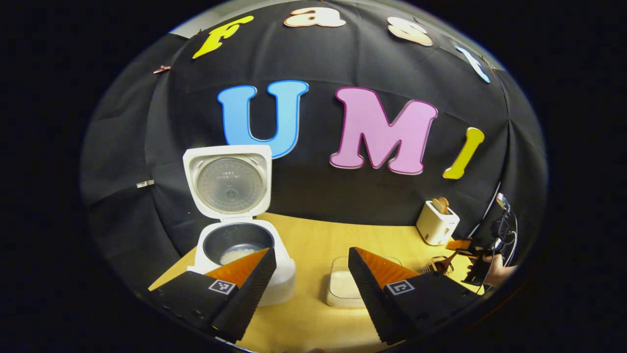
- the white rice cooker at (282,280) range from camera (meters): 0.236
- the spot at pixel (233,231) depth estimate (meters): 0.439
- measured depth of the dark pot at (237,245) (meters): 0.450
- the spot at pixel (354,230) camera distance (meters): 0.694
